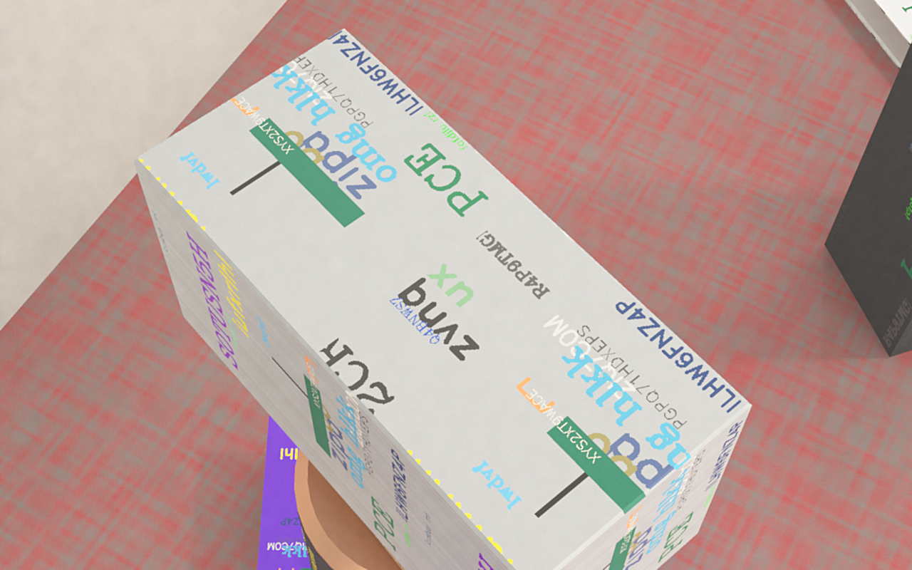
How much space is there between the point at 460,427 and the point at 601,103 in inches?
18.52

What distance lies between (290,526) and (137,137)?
229mm

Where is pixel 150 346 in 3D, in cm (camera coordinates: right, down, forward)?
(-14.4, 2.9, 64.8)

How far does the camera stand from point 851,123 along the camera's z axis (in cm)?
72.1

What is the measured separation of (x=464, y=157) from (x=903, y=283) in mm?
360

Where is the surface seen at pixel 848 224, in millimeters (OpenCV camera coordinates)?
(186, -28, 650)

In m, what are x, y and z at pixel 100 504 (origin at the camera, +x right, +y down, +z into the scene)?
(-0.157, 0.097, 0.606)

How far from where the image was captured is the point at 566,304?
295mm

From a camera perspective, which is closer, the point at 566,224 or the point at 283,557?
the point at 283,557

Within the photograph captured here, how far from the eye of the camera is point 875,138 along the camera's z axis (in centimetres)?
60.2

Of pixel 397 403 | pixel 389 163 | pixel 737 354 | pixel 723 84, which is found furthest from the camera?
pixel 723 84

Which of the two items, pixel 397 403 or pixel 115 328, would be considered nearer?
pixel 397 403

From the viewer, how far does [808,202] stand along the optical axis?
0.694 meters

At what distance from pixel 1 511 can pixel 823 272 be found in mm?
400

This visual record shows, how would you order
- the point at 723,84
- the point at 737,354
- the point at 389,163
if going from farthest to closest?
the point at 723,84, the point at 737,354, the point at 389,163

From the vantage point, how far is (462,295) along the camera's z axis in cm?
29.6

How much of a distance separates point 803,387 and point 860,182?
0.098m

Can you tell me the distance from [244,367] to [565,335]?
0.098 meters

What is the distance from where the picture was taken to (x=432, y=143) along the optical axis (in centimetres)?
31.7

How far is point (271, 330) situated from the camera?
0.305m

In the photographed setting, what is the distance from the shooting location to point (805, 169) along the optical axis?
70.5 cm

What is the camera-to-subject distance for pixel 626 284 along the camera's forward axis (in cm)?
66.8

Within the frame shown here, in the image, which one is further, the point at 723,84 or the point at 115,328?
the point at 723,84
